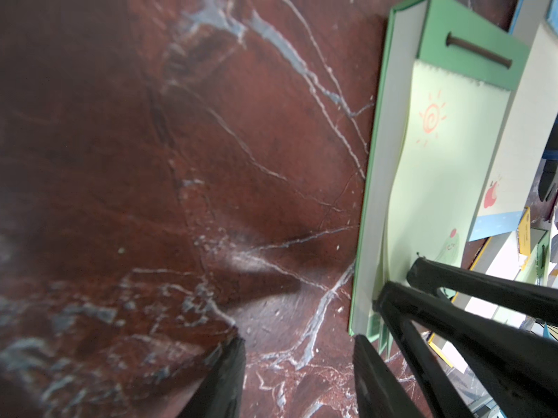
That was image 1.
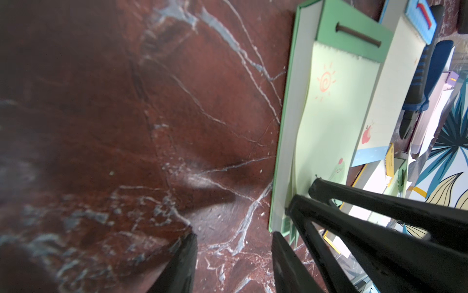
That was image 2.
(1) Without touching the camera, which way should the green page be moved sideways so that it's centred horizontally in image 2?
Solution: left
